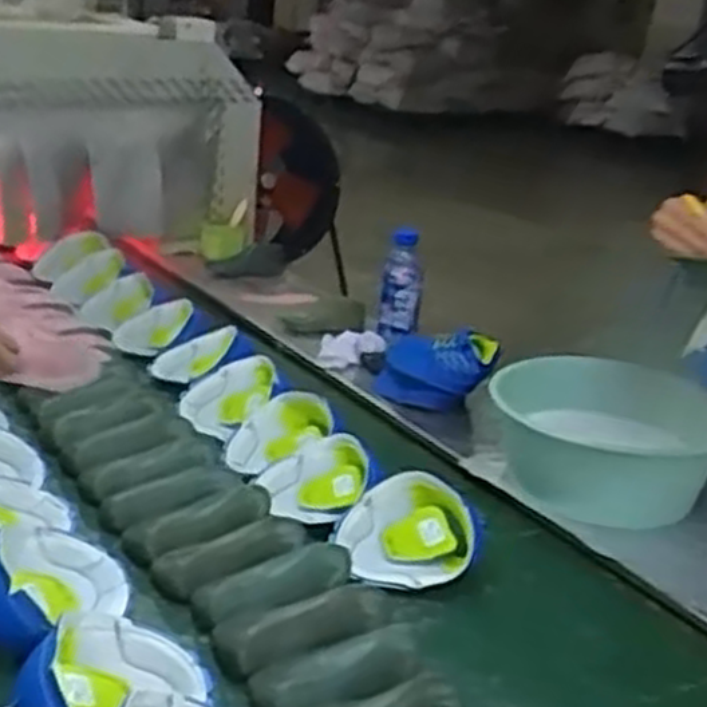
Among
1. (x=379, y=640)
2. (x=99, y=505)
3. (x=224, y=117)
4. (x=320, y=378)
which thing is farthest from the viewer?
(x=224, y=117)

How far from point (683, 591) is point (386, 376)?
0.627m

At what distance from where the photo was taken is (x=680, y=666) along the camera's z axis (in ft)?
3.497

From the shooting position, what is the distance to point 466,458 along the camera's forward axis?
146.8 centimetres

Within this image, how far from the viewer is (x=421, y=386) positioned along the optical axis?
162.6cm

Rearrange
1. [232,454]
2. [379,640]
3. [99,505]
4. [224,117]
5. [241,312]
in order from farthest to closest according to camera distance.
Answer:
[224,117]
[241,312]
[232,454]
[99,505]
[379,640]

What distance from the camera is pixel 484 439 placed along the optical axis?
1.584m

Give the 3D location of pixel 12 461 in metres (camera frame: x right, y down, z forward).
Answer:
(-0.427, 0.135, 1.277)

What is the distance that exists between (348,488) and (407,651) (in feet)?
1.147

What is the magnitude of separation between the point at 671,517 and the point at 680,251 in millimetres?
335

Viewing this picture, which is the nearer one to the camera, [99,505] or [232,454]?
[99,505]

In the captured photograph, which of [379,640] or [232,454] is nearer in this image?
[379,640]

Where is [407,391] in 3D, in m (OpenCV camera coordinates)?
(0.085, 0.061, 1.644)

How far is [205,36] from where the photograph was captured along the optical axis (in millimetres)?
2273

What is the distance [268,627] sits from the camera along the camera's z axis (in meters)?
0.984

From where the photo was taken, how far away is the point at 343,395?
1.717m

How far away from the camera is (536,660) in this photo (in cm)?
104.7

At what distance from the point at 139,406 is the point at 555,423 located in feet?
2.010

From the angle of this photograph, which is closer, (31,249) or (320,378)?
(320,378)

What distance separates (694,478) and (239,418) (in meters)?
0.629

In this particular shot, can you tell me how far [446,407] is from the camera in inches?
64.57

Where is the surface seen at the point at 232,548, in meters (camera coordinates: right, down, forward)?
(-0.132, 0.212, 1.118)

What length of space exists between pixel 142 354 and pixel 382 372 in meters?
0.422
